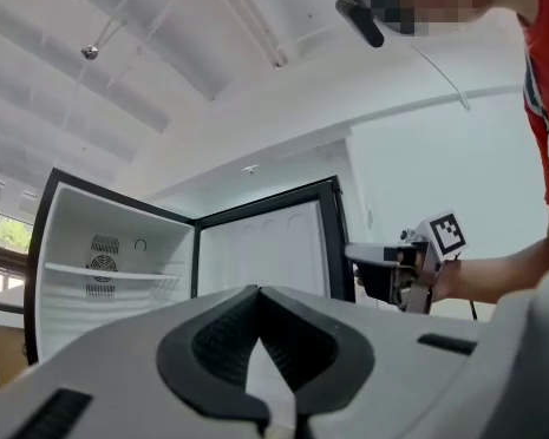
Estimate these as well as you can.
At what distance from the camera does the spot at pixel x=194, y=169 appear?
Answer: Measured from the camera, the spot at pixel x=194, y=169 is 2.22 m away.
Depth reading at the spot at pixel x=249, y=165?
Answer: The distance from the camera to the spot at pixel x=249, y=165 is 2.06 m.
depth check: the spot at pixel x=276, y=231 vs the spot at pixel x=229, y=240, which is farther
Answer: Comparing the spot at pixel x=276, y=231 with the spot at pixel x=229, y=240, the object at greater depth is the spot at pixel x=229, y=240.
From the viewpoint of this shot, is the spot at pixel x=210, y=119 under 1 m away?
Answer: no
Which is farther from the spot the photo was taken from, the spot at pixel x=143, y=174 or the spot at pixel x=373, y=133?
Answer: Between the spot at pixel x=143, y=174 and the spot at pixel x=373, y=133, the more distant from the lens is the spot at pixel x=143, y=174.
